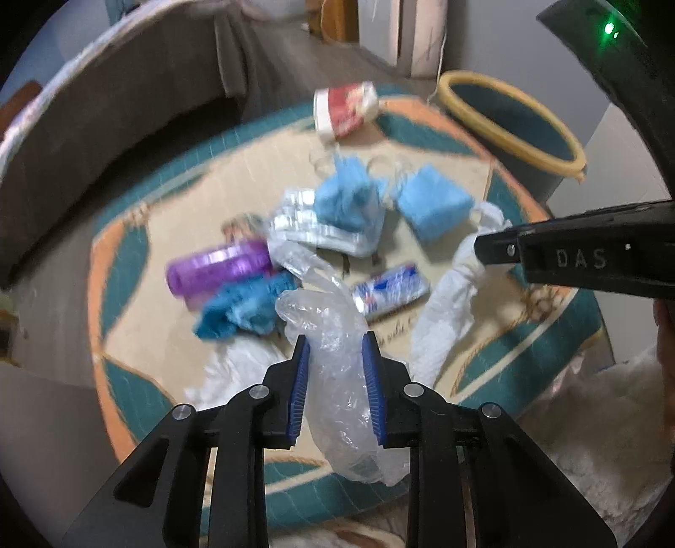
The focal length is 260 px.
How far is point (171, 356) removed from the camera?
0.180 metres

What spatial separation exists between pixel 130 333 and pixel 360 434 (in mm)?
228

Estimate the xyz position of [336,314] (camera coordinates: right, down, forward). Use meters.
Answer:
(-0.001, 0.018, 0.126)

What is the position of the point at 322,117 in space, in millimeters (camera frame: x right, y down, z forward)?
(-18, -185, 258)

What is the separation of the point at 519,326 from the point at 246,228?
0.825 ft

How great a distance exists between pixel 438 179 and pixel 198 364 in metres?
0.256

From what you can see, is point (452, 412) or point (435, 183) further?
point (435, 183)

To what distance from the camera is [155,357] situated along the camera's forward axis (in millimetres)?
179

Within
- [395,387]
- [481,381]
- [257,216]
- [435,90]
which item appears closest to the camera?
[395,387]

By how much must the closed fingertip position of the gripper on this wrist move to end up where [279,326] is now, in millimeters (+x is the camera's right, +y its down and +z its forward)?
(-43, 1, 56)

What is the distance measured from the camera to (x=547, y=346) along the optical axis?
153mm

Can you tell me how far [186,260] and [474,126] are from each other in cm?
33.4

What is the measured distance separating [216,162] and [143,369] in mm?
238

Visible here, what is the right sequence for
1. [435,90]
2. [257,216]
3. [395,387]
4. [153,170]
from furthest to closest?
[435,90] → [153,170] → [257,216] → [395,387]

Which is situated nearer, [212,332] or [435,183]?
[212,332]

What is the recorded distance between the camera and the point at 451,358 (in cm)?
16.8

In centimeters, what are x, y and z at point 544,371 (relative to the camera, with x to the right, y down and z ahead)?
(16.2, 7.3, 14.6)

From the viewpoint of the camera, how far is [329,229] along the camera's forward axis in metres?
0.195

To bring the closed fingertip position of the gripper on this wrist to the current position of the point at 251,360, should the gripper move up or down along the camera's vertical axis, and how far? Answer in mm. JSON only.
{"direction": "down", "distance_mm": 20}

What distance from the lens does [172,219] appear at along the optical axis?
23.8cm

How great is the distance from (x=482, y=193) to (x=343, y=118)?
170 mm

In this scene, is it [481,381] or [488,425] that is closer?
[488,425]

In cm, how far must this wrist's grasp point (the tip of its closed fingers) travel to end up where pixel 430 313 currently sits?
7.0

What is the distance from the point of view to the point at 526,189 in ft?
0.899

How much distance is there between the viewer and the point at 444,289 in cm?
15.8

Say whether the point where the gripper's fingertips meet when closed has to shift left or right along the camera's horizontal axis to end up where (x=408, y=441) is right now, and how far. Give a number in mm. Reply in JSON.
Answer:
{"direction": "right", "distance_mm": 20}

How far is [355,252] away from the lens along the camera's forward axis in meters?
0.189
